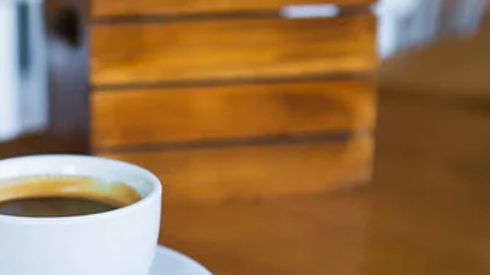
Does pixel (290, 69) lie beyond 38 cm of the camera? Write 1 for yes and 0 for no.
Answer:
1
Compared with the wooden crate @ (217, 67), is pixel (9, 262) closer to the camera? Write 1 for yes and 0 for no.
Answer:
1
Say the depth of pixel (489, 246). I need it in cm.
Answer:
~86.0 cm
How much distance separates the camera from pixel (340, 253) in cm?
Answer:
~85.4 cm
